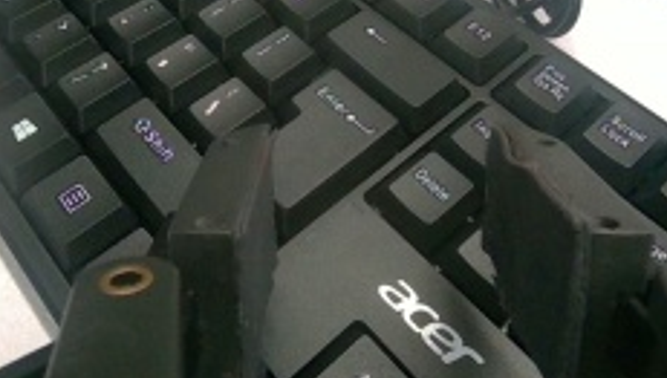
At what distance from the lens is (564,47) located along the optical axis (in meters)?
0.18

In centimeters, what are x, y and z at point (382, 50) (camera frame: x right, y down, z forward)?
(1.2, -3.4, 15.0)

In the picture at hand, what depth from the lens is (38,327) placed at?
0.14 m

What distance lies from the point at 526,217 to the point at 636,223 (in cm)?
1.6

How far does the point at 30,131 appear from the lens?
142 mm

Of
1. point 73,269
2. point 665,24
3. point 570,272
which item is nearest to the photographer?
point 570,272

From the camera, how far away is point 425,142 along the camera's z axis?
0.462 ft

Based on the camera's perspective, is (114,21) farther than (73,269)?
Yes

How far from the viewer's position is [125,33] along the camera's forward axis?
15.4 cm

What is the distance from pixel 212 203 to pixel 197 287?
1.1cm

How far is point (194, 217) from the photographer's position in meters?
0.08

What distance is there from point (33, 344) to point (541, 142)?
11.2 centimetres

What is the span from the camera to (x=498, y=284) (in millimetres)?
118

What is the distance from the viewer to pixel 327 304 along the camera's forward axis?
12.4 cm

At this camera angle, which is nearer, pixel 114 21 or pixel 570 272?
pixel 570 272

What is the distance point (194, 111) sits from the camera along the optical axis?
0.14m

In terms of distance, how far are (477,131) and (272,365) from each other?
0.07m

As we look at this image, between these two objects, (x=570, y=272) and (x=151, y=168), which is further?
(x=151, y=168)

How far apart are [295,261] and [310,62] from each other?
50 millimetres

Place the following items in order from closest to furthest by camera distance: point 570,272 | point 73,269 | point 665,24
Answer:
1. point 570,272
2. point 73,269
3. point 665,24

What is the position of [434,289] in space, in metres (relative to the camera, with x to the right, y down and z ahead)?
(0.020, 0.020, 0.125)

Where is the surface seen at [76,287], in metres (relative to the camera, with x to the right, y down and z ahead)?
(-0.028, 0.011, 0.069)

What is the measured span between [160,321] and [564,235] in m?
0.05
